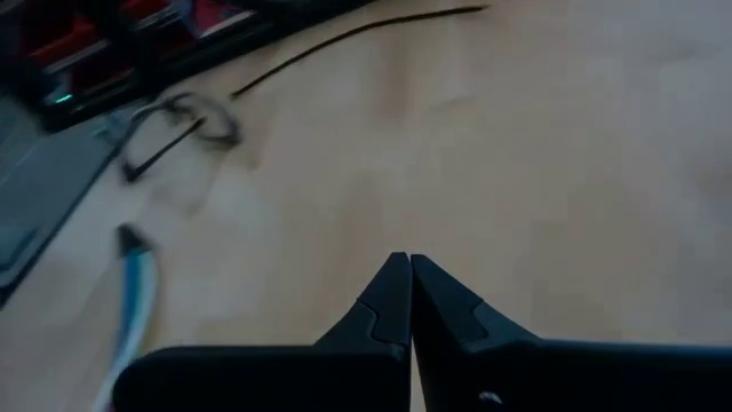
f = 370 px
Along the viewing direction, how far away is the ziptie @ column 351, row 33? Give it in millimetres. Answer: 401 millimetres.
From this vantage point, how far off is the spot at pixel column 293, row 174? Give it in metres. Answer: 0.284 metres.
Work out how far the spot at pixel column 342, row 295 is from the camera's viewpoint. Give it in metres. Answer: 0.200 metres.
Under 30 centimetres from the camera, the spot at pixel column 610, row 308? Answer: Yes.
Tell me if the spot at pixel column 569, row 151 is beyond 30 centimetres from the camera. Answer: No.
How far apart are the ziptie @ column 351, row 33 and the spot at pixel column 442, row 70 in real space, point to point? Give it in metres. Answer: 0.155 metres.
